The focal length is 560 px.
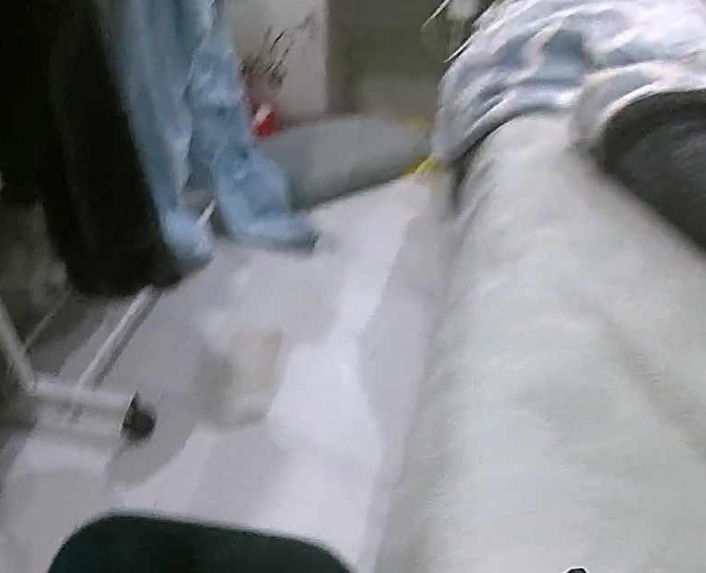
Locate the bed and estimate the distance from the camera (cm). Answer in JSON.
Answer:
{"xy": [620, 446], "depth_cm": 22.0}

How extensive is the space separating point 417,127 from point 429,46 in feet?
1.118

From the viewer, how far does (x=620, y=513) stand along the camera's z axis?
7.58 inches

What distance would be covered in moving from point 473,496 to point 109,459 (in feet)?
2.153

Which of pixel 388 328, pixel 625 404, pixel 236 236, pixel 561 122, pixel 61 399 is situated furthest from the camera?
pixel 236 236

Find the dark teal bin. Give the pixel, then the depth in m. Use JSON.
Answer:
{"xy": [199, 537], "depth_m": 0.335}

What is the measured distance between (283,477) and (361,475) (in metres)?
0.104

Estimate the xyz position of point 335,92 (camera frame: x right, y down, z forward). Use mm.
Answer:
(-48, -580, 1590)

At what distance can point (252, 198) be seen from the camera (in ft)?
3.966

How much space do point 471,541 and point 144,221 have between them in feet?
1.387

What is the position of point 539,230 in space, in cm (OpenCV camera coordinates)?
(13.2, -4.4, 38.6)

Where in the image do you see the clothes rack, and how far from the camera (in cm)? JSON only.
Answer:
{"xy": [72, 392], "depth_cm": 74.0}

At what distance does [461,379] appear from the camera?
30.1 cm

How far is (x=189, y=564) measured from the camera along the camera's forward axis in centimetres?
35.1

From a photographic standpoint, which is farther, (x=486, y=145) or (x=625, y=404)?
(x=486, y=145)

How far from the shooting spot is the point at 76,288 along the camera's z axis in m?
0.527

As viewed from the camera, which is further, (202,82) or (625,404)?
(202,82)

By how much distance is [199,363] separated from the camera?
87.7 centimetres

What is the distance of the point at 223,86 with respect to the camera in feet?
3.609

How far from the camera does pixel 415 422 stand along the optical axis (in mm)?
326
